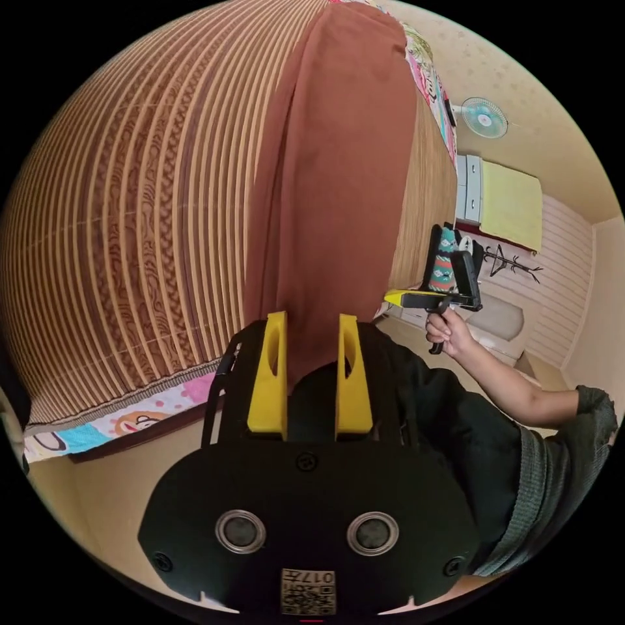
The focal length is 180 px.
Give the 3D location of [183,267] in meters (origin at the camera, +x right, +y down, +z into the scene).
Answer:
(-0.160, -0.061, 0.180)

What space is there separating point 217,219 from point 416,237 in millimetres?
841

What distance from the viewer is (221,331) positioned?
0.245m

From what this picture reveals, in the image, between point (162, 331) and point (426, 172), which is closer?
point (162, 331)

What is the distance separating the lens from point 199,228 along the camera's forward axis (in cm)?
17.8

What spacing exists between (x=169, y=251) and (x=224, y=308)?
0.107m

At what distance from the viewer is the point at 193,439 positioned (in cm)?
109.3

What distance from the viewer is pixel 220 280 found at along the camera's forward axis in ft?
0.730

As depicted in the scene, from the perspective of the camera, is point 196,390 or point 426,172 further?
point 426,172

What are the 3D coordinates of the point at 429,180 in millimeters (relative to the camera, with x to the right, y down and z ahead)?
(558, -689, 644)

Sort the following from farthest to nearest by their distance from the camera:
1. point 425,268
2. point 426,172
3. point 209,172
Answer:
point 425,268 > point 426,172 > point 209,172

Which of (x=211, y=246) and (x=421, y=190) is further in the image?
(x=421, y=190)

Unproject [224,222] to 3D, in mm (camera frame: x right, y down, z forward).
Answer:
(-118, -122, 198)

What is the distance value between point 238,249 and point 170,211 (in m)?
0.103

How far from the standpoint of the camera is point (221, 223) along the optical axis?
0.638 ft

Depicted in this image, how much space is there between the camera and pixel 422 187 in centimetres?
61.8

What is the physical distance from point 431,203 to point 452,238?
0.790 ft

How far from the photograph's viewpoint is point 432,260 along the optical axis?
92.5 centimetres

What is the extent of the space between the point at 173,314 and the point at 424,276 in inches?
47.21

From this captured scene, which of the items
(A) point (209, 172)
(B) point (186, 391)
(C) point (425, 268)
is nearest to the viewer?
(A) point (209, 172)

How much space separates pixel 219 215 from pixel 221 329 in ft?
0.514

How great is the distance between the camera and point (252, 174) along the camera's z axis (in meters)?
0.192

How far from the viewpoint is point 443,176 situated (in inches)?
31.25
